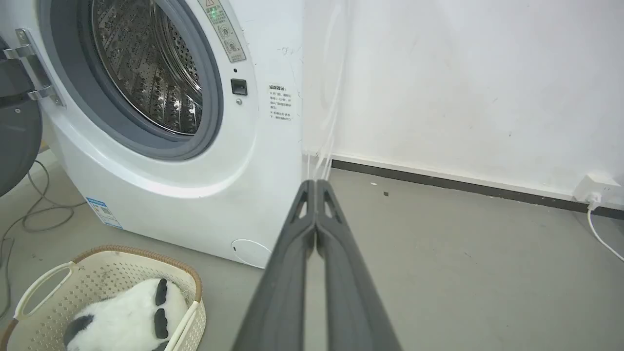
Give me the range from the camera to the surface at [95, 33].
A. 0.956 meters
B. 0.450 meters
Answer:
B
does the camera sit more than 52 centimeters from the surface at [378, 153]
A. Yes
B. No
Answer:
A
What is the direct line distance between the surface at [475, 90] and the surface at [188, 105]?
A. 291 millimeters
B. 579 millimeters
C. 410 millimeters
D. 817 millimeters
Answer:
D
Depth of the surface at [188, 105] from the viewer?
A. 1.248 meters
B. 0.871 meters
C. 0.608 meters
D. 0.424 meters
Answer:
C
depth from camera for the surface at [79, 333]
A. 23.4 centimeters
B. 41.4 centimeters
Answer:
B
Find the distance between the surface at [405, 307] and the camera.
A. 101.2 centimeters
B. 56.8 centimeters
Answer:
B
